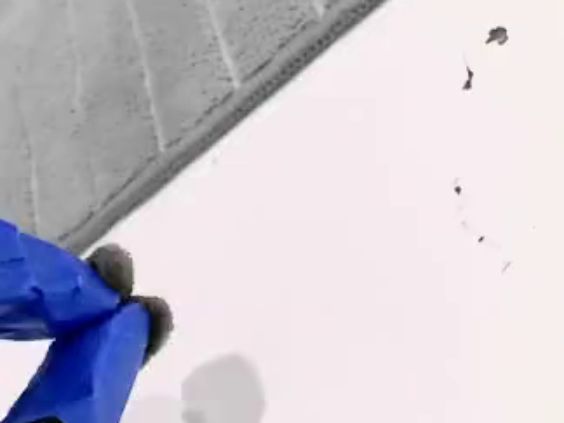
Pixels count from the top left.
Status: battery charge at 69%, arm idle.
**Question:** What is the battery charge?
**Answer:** 69%

**Question:** How much is the distance from pixel (434, 21) to pixel (371, 387)? Give it in centimetres. Digits only.
**Answer:** 6.7

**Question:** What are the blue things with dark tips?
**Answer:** Gripper fingers

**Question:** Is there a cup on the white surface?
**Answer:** No, there is no cup on the white surface.

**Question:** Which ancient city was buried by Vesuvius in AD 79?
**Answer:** Pompeii

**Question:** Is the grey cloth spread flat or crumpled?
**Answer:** The grey cloth is spread flat.

